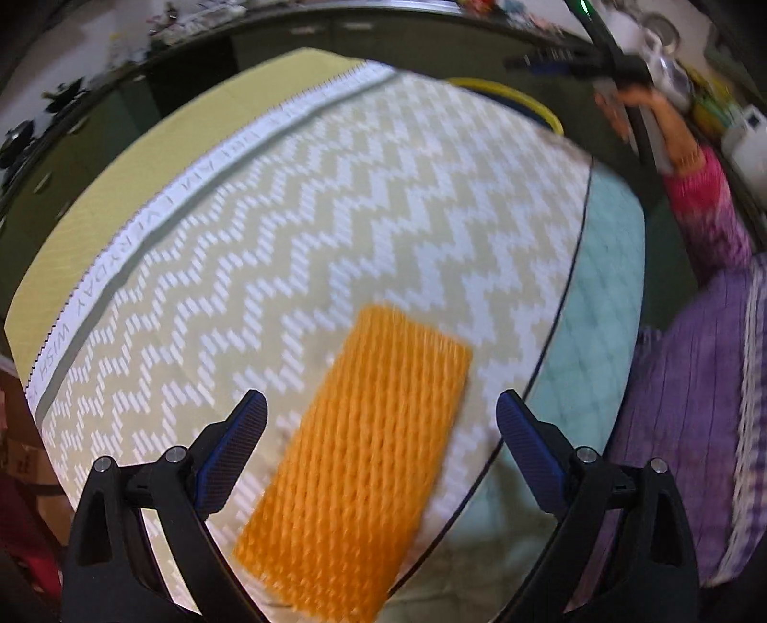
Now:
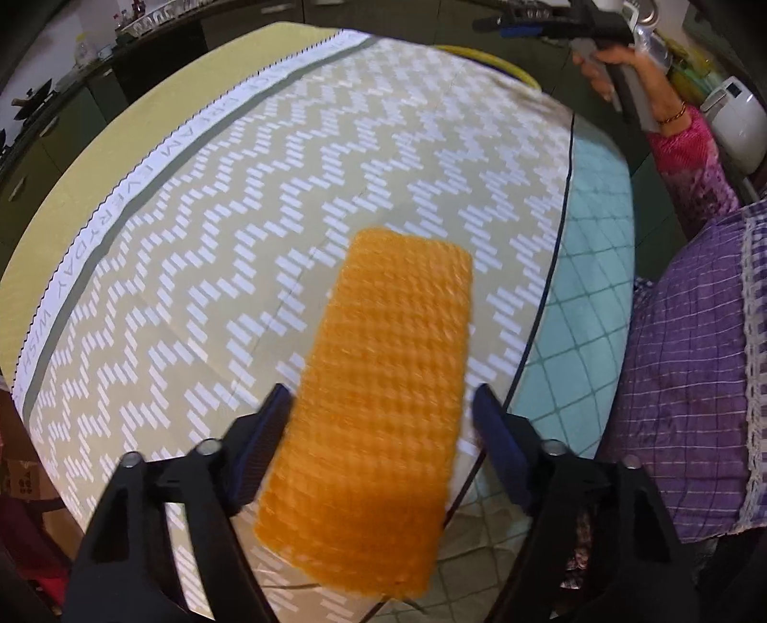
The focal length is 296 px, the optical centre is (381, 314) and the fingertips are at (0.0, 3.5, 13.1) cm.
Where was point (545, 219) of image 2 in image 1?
[549, 287]
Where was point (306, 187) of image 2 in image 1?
[315, 245]
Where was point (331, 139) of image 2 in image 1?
[344, 192]
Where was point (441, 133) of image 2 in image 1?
[453, 189]
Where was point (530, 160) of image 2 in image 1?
[542, 218]
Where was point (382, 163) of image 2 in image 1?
[391, 222]
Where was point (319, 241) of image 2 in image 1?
[323, 304]
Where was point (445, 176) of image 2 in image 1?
[452, 239]
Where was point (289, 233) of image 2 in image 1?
[295, 293]
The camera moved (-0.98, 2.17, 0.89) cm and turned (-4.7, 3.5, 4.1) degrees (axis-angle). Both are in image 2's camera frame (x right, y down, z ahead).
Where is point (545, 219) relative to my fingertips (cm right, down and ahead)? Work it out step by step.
In image 1: (549, 287)
Lens distortion: too large to triangulate
Depth ≈ 16.0 cm
Right of the camera ≈ 10.5 cm
Down from the camera ≈ -6.0 cm
From the fingertips = (right, down, depth) - fingertips = (10.5, -6.0, 16.0) - (0.0, 3.5, 13.1) = (10.5, -9.5, 2.9) cm
Would closing now pinch that exact spot? no
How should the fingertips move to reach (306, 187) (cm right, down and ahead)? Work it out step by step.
In image 1: (315, 245)
Lens distortion: too large to triangulate
Depth ≈ 16.0 cm
Right of the camera ≈ -4.4 cm
Down from the camera ≈ -7.5 cm
From the fingertips = (right, down, depth) - fingertips = (-4.4, -7.5, 16.0) - (0.0, 3.5, 13.1) = (-4.4, -11.0, 2.9) cm
Would closing now pinch that exact spot? no
